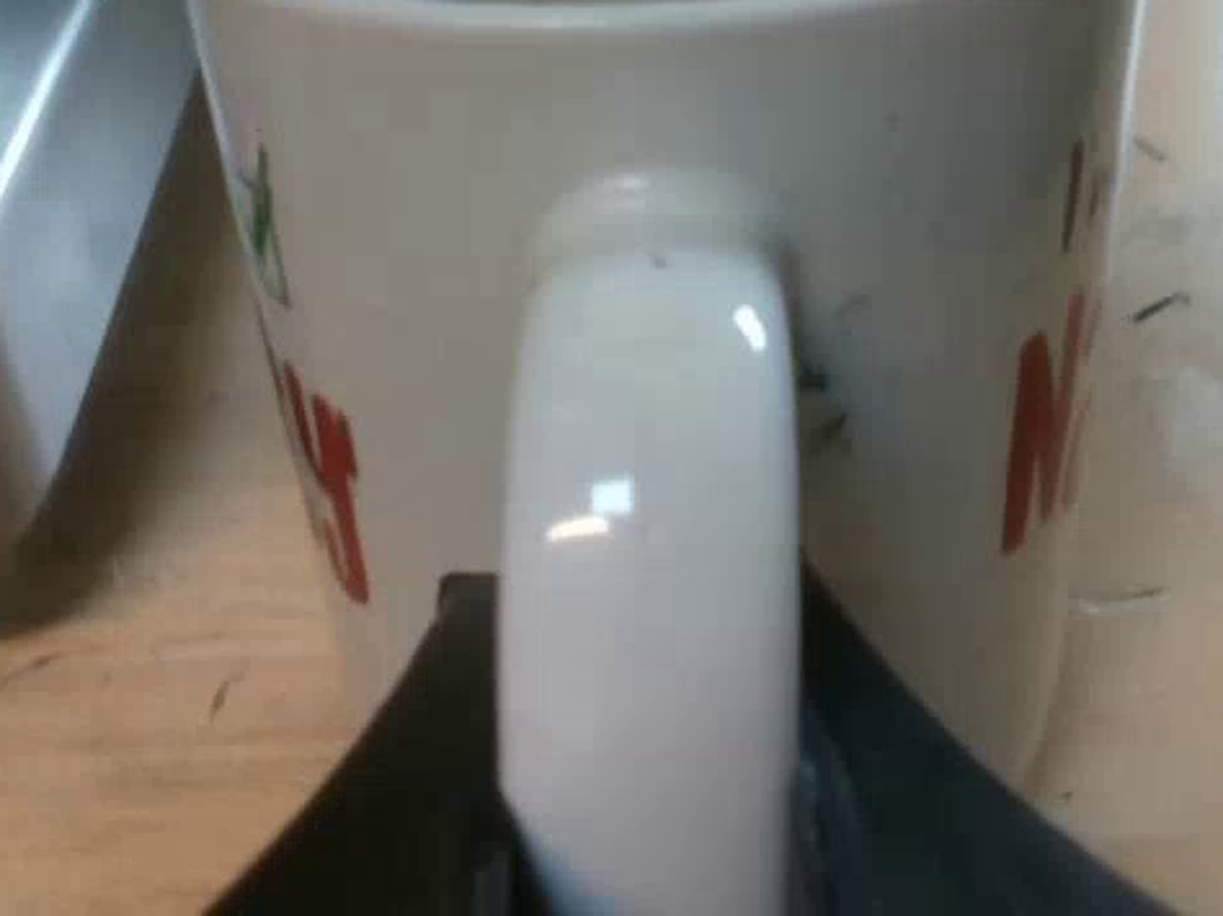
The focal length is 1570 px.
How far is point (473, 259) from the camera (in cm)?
11.7
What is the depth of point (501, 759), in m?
0.084
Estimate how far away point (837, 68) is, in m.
0.110
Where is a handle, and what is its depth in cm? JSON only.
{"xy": [646, 504], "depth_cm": 8.7}
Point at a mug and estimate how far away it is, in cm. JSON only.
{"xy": [672, 14], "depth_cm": 10.7}
